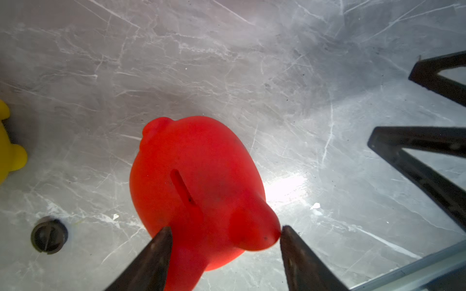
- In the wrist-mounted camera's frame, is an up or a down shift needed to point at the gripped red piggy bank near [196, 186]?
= up
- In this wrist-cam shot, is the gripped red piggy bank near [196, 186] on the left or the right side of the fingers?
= left
